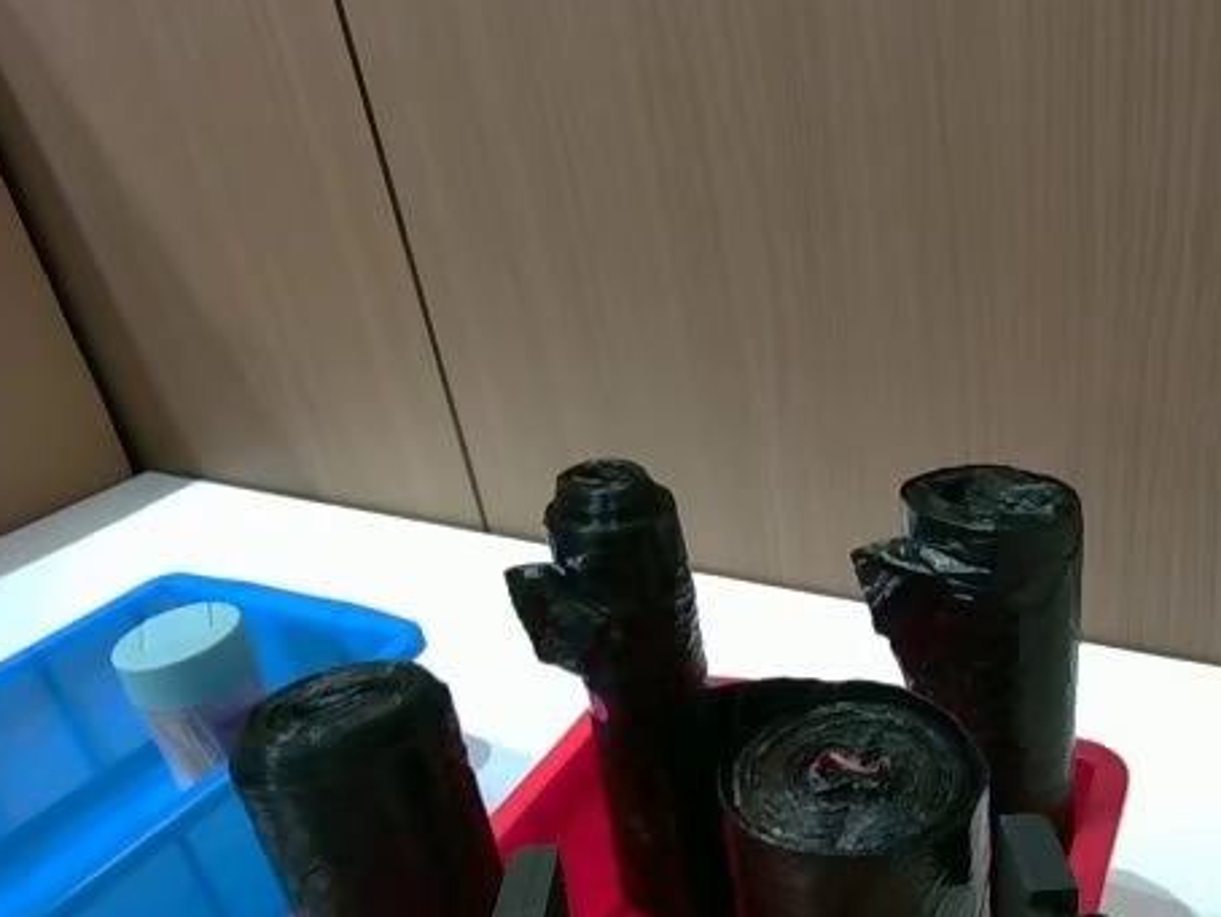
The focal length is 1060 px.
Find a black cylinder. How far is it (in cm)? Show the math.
Position in the image: (853, 800)
Opposite edges: (732, 886), (988, 886)
Size in pixels = 988 − 732 = 256 px
Real size ≈ 4.4 cm
Depth = focal length × real size / size in pixels = 1060 × 4.4 / 256 = 18.2 cm
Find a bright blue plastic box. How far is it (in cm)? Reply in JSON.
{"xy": [82, 894], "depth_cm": 32.0}
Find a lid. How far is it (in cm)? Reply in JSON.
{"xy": [184, 654], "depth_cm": 41.3}
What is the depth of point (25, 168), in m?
0.750
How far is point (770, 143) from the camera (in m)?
0.457
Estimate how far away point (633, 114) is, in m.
0.485
